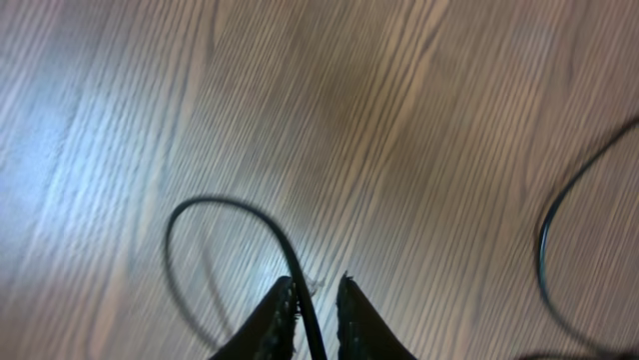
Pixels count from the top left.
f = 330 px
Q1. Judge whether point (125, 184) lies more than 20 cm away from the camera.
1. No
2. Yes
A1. 2

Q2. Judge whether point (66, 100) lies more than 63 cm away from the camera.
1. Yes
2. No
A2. 2

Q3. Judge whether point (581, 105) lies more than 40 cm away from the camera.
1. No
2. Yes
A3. 1

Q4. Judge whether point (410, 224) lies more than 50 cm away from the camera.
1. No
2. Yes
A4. 1

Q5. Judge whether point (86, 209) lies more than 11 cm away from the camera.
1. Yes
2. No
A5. 1

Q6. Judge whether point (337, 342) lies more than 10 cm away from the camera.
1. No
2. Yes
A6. 2

